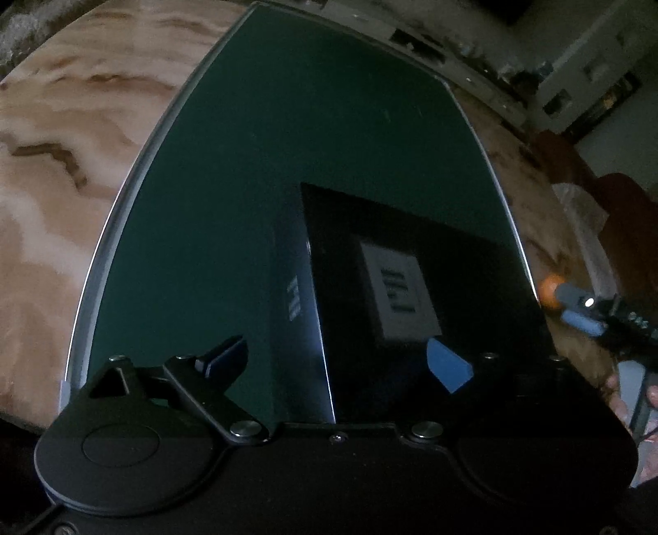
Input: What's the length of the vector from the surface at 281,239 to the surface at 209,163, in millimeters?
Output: Straight line: 106 mm.
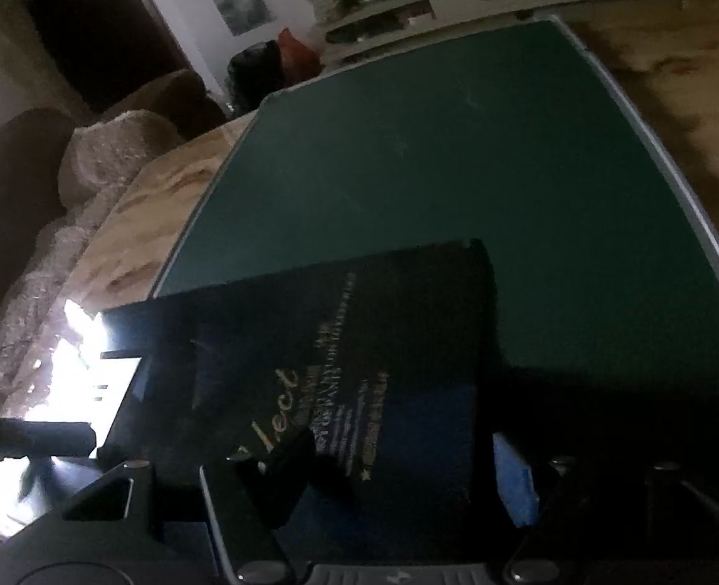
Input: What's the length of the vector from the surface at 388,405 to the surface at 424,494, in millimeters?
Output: Straight line: 33 mm.
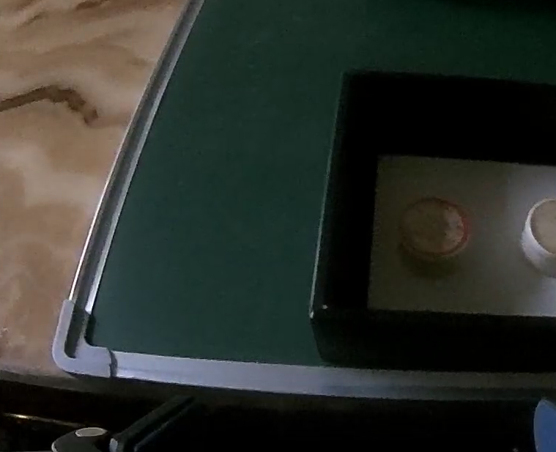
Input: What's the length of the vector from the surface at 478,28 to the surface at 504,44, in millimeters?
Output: Straight line: 27 mm.
